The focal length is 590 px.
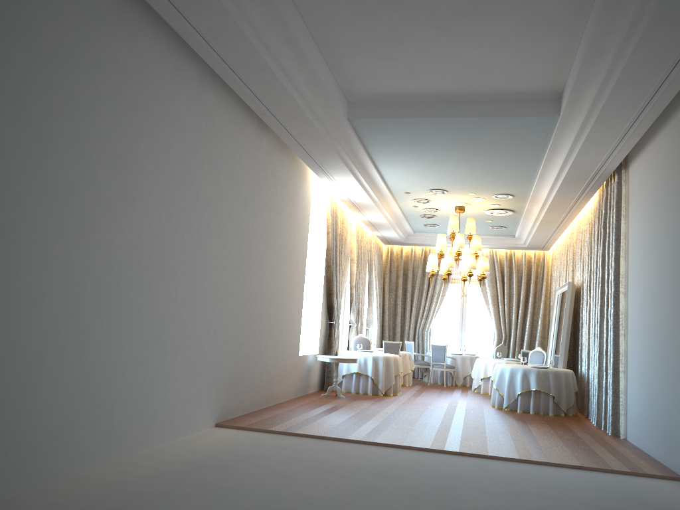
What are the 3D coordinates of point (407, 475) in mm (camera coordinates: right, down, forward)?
(647, 2113, 5653)

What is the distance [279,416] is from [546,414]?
5.45 metres

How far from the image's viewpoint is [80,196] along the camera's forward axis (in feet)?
15.7

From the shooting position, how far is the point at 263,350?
29.8 feet

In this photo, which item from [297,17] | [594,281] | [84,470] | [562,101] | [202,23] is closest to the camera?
[84,470]

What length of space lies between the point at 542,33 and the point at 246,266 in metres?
4.74

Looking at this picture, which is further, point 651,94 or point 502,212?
point 502,212

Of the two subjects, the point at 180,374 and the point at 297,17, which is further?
the point at 180,374

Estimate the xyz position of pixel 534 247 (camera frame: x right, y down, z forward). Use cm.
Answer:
(565, -22, 1707)

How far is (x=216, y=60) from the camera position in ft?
20.6

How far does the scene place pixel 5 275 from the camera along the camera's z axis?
4071mm

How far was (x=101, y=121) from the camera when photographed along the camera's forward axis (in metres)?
5.03

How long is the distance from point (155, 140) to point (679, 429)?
636 centimetres

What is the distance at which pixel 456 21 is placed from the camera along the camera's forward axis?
6.13m

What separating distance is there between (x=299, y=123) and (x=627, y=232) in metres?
5.31

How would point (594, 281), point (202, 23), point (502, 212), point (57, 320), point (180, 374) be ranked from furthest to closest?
point (502, 212), point (594, 281), point (180, 374), point (202, 23), point (57, 320)

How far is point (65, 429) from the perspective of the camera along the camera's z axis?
4735mm

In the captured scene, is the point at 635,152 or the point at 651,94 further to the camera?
the point at 635,152

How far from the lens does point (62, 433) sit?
15.4ft

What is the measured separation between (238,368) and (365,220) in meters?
7.35

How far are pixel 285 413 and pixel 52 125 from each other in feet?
18.6

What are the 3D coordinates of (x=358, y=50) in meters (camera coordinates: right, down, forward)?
(0.21, -2.40, 6.91)

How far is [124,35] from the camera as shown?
5287mm
